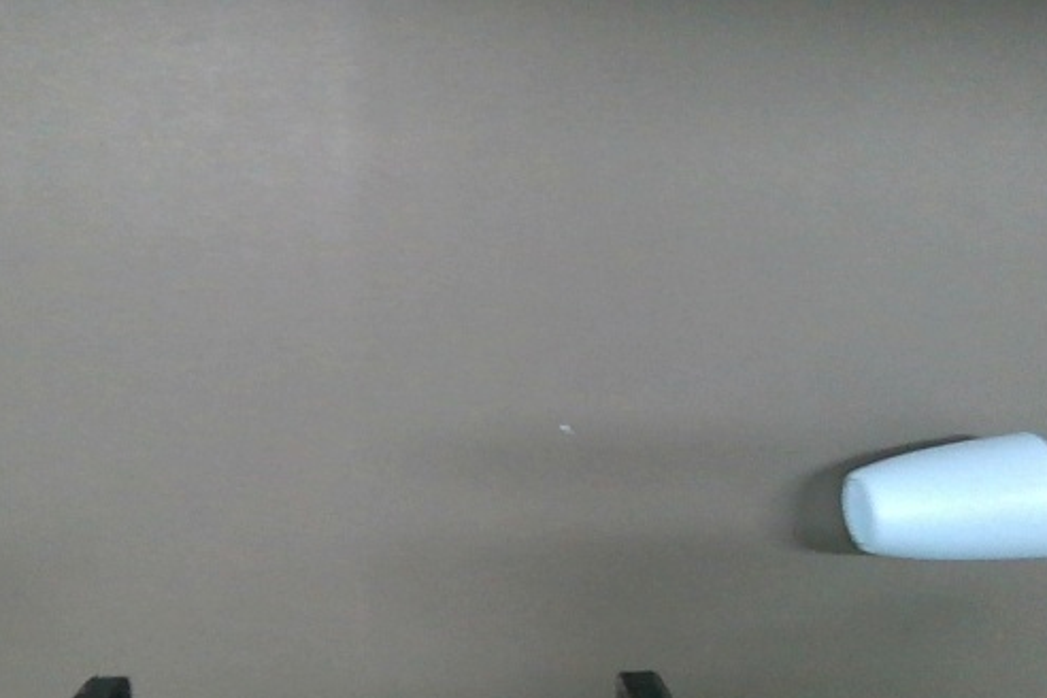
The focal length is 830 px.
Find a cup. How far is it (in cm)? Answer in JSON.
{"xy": [960, 499], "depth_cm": 49.3}
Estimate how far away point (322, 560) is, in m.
0.562
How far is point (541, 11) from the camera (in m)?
0.489
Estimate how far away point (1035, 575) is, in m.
0.568
